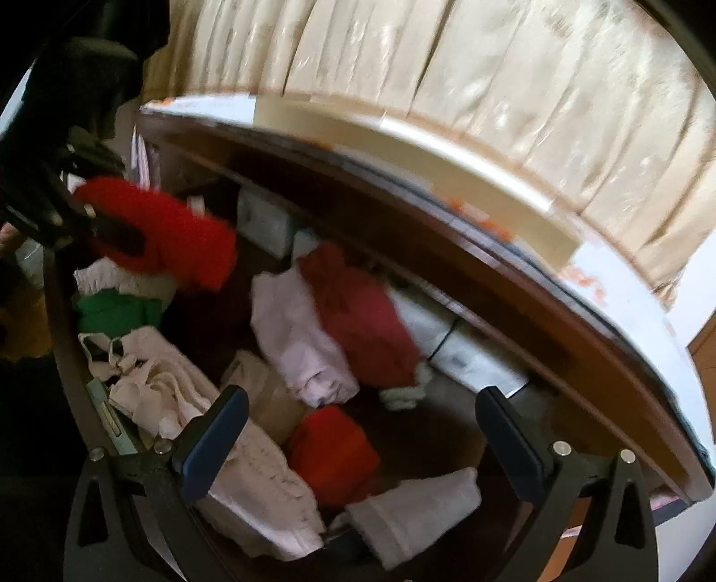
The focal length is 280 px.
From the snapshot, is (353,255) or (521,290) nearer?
(521,290)

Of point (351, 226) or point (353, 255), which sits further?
point (353, 255)

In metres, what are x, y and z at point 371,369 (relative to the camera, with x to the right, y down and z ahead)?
(0.008, 0.047, 0.209)

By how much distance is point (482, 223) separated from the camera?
0.473 feet

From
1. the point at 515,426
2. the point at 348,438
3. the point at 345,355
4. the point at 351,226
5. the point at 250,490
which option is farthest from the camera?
the point at 345,355

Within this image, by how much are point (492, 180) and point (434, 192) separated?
1.43 inches

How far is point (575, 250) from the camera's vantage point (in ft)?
0.404

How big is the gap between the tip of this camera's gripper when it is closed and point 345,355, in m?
0.092

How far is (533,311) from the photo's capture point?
0.451ft

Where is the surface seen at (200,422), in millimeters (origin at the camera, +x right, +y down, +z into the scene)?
(-54, 38, 75)

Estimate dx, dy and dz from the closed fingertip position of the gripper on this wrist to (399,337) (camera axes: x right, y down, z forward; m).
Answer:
(0.028, -0.015, 0.078)

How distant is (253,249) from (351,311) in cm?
17.7

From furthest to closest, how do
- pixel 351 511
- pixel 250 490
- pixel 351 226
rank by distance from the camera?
pixel 351 226 > pixel 351 511 > pixel 250 490

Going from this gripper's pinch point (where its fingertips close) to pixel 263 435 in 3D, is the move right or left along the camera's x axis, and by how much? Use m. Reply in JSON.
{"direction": "left", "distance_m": 0.058}

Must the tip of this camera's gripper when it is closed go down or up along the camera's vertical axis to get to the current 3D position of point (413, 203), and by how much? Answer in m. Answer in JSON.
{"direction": "up", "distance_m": 0.099}

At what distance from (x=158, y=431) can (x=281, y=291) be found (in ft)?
0.581

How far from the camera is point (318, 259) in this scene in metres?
0.222

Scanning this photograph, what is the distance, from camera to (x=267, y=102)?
0.639 feet

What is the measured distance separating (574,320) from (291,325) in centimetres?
20.7

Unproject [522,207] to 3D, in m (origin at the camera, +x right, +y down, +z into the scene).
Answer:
(0.092, -0.058, 0.131)

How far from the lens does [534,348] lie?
15.4 cm

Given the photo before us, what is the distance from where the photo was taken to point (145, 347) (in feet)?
0.435

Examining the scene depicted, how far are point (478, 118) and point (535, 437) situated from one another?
71.0 cm

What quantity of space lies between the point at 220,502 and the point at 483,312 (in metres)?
0.185

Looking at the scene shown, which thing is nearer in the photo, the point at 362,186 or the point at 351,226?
the point at 362,186

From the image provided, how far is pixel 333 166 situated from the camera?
6.57 inches

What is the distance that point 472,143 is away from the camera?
558mm
